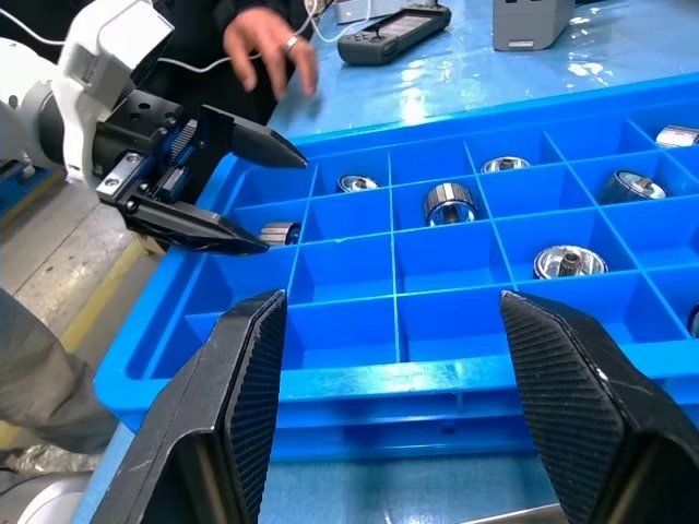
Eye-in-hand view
depth of point 126,33
(in millimeters) Leave out the unit.
Answer:
180
Point 375,79 vs point 486,230: how much deeper into the scene is the first, in millimeters? Leave out the unit.
Answer:
334
Give an estimate of the distance between point 473,54 and point 647,193. (in millimeters) Leave out the unit.
Answer:
414
Find the distance between point 126,33 and point 440,266. (in millimeters) Leave out the unit.
Answer:
188
Please give distance of point 375,79 from point 674,418. (in millimeters) Leave out the unit.
Answer:
566
Which one is less deep in the scene, point 674,418 or point 473,54?
Answer:
point 674,418
How far back from the lens is point 440,266, in millimeters? Leave out the unit.
Answer:
242
What's the depth of point 647,193 in this frame, in millimeters? Leave out the unit.
Answer:
231
